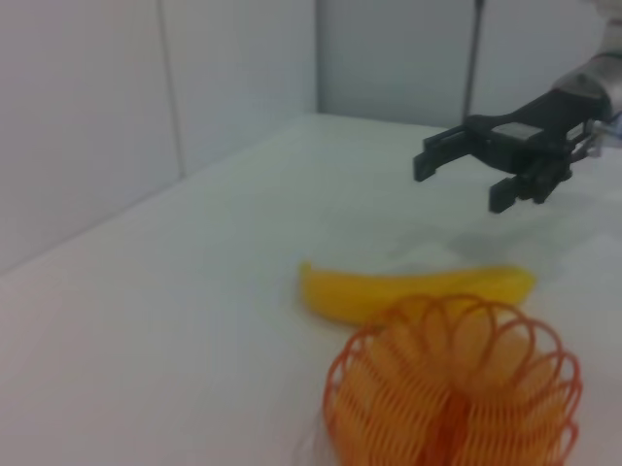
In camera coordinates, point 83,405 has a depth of 37.7cm.
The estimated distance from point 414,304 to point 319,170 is 39.1cm.
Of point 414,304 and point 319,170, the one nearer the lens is point 414,304.
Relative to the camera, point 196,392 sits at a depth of 38.5cm.
